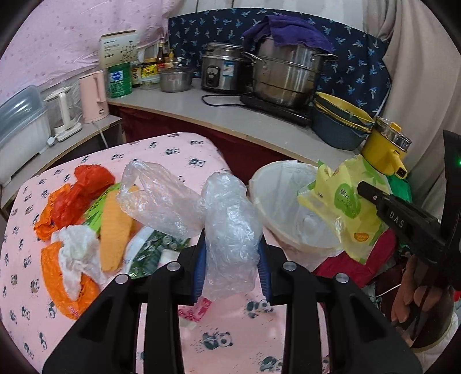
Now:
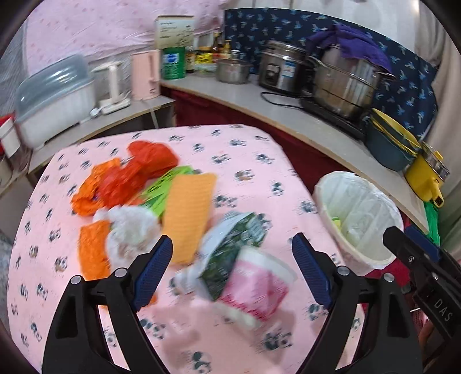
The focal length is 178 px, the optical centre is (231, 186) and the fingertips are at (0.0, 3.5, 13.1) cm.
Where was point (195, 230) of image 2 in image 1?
[121, 240]
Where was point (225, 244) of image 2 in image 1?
[146, 249]
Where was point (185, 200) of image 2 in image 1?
[115, 214]
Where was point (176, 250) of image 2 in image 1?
[109, 258]
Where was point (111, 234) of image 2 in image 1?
[61, 251]
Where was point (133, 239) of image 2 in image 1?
[77, 254]
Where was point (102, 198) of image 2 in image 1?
[56, 222]
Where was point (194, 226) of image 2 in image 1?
[121, 236]
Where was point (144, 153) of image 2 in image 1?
[83, 176]
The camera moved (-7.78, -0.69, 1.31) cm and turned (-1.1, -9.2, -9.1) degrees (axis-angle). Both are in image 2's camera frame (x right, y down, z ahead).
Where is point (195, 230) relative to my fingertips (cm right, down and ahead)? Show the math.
In image 1: (121, 240)
Lens distortion: too large to triangulate
Depth ≈ 20.0 cm
Right of the camera ≈ -4.2 cm
Down from the camera ≈ 5.2 cm
From the fingertips = (right, down, depth) - fingertips = (-4.2, 5.2, 20.0) - (0.0, 3.5, 13.1) = (-4.2, 1.7, 6.9) cm
Between the fingers? no
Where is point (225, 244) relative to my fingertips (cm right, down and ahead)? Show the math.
In image 1: (146, 249)
Lens distortion: too large to triangulate
Depth ≈ 19.7 cm
Right of the camera ≈ -0.7 cm
Down from the camera ≈ 6.7 cm
From the fingertips = (right, down, depth) - fingertips = (-0.7, 6.7, 19.7) - (0.0, 3.5, 13.1) = (-0.7, 3.2, 6.6) cm
Between the fingers? no
